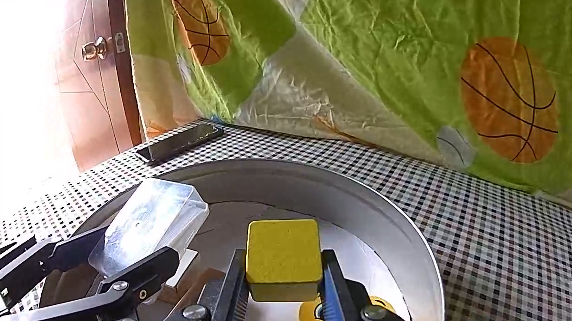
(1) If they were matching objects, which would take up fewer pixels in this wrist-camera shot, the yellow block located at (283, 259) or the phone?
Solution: the phone
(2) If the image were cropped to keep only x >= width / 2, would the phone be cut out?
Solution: yes
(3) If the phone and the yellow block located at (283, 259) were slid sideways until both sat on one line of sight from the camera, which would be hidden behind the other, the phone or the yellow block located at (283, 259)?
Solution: the phone
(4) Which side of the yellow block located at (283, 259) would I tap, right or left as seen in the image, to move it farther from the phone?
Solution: left
